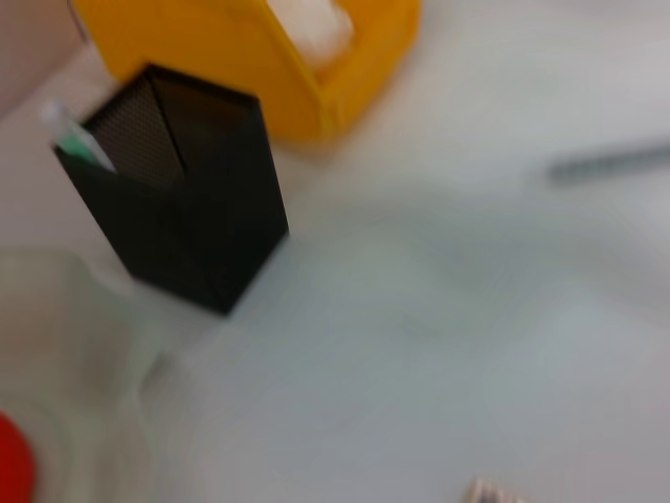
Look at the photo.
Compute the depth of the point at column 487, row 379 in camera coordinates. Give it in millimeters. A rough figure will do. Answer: 328 mm
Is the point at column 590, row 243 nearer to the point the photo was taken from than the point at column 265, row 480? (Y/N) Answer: N
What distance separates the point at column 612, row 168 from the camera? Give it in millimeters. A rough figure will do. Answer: 400 mm
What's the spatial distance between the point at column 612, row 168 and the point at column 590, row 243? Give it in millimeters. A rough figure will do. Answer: 59 mm
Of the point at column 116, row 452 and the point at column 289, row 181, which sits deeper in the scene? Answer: The point at column 289, row 181
